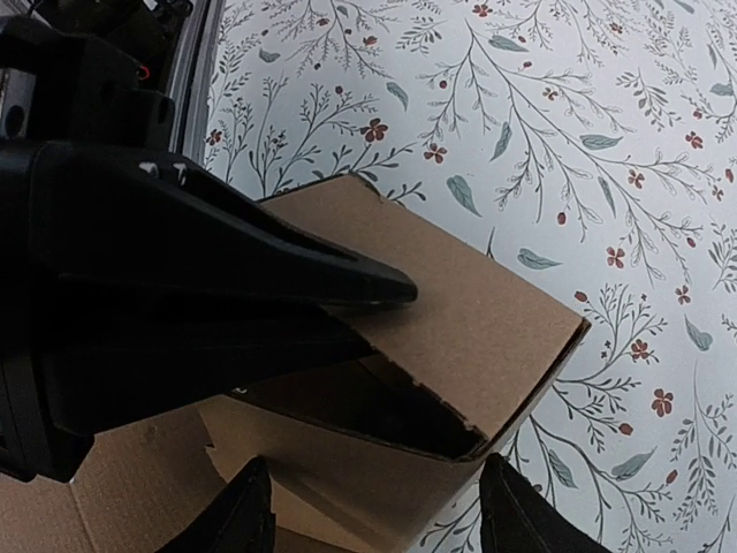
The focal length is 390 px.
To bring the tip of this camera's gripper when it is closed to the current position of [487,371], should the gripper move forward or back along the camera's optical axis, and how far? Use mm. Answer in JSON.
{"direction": "back", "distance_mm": 17}

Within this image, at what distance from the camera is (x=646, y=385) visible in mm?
184

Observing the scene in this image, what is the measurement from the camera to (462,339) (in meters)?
0.084

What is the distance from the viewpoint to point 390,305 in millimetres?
91

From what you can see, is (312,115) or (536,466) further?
(312,115)

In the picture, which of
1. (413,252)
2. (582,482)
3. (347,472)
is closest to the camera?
(347,472)

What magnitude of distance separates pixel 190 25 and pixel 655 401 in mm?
529

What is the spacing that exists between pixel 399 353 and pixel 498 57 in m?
0.276

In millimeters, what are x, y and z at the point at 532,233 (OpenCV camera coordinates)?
(97, -24, 221)

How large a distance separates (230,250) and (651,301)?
0.237m

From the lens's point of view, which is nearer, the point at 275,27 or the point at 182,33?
the point at 275,27

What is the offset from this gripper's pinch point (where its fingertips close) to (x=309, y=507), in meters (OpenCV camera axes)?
(-0.019, 0.016, 0.007)

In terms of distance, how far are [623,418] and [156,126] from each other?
25.4 cm

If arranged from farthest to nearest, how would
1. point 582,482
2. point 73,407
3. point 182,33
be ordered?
1. point 182,33
2. point 582,482
3. point 73,407

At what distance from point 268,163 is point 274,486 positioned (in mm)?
222

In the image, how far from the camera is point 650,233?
20.8cm

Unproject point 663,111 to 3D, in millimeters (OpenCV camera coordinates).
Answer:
(229, -127, 229)

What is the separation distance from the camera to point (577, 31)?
0.261 m

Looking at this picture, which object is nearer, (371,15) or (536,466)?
(536,466)

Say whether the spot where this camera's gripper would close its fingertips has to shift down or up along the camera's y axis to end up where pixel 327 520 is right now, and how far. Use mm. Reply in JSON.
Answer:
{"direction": "down", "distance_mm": 21}

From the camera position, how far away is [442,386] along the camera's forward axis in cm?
7.2

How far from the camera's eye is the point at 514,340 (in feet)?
0.279

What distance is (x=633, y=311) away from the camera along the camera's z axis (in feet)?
0.648

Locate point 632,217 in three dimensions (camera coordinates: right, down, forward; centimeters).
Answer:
(16.9, -3.7, 21.3)

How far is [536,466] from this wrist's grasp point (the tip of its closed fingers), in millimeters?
138

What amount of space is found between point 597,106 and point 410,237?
0.228 m

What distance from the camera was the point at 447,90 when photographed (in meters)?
0.260
